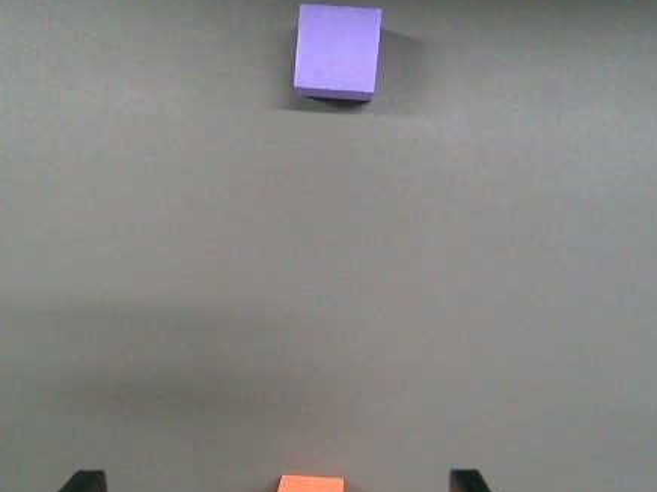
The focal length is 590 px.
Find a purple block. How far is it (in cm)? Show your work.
Location: (336, 56)
Edges: (334, 98), (341, 7)
Size in pixels = √((341 − 334)² + (98 − 7)²) = 91 px
Physical size ≈ 6.6 cm
Distance from the camera = focal length × physical size ÷ size in pixels = 590 × 6.6 ÷ 91 = 42.8 cm
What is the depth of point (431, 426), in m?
0.547
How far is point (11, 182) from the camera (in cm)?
53.6
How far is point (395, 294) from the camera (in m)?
0.527
